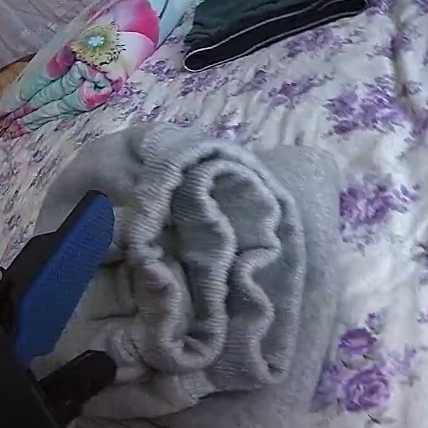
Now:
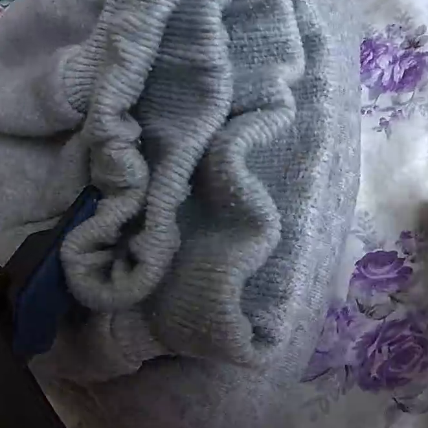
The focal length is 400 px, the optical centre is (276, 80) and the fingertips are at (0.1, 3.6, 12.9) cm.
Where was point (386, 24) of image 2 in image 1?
[363, 174]
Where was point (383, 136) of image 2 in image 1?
[360, 255]
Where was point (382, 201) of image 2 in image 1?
[356, 297]
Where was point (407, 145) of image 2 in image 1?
[376, 260]
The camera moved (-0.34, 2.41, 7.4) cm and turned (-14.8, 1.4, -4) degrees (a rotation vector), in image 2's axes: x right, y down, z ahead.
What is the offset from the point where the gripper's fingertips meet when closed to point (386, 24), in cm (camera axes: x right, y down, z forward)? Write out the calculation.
In image 1: (363, 174)
Lens distortion: too large to triangulate
Depth ≈ 17.4 cm
Right of the camera ≈ 5.0 cm
Down from the camera ≈ -2.5 cm
Offset = (right, down, depth) - fingertips = (5.0, -2.5, 17.4) - (0.1, 3.6, 12.9) = (4.9, -6.1, 4.5) cm
Is that point where the fingertips would close? no
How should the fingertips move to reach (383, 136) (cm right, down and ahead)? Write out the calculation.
In image 1: (360, 255)
Lens distortion: too large to triangulate
Depth ≈ 13.3 cm
Right of the camera = (x - centre x) · depth / focal length = (383 - 276) · 13.3 / 400 = 3.6 cm
Down from the camera = (y - centre y) · depth / focal length = (136 - 80) · 13.3 / 400 = 1.9 cm
Offset = (right, down, depth) - fingertips = (3.6, 1.9, 13.3) - (0.1, 3.6, 12.9) = (3.5, -1.7, 0.4) cm
Is that point where the fingertips would close? maybe
